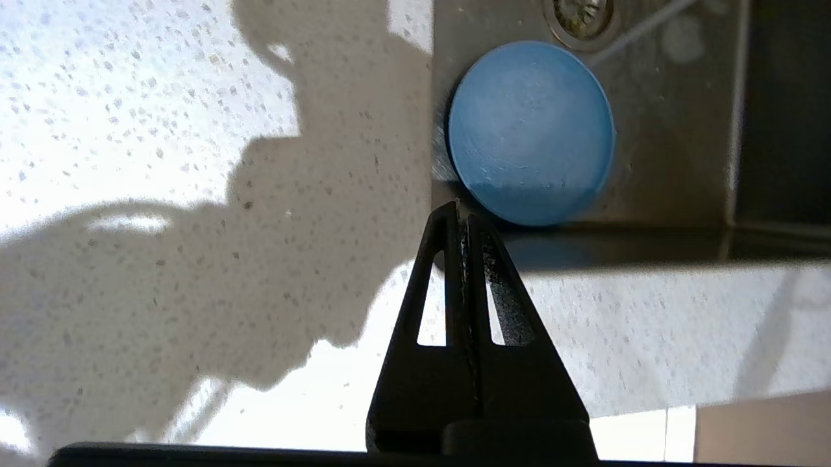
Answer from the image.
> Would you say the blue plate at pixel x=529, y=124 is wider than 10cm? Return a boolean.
true
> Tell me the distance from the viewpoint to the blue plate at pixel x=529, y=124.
approx. 18.5in
